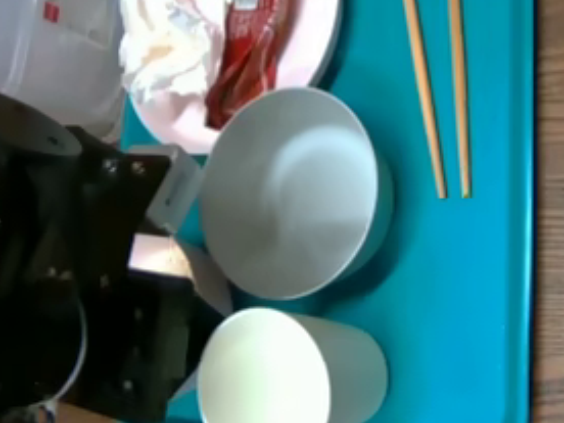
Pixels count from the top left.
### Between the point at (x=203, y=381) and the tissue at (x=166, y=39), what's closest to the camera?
the point at (x=203, y=381)

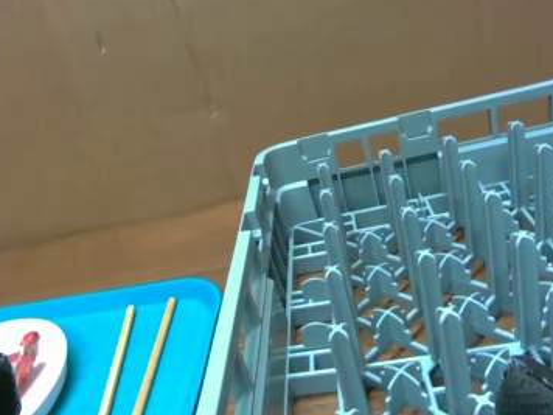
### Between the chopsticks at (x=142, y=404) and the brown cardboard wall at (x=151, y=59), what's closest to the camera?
the chopsticks

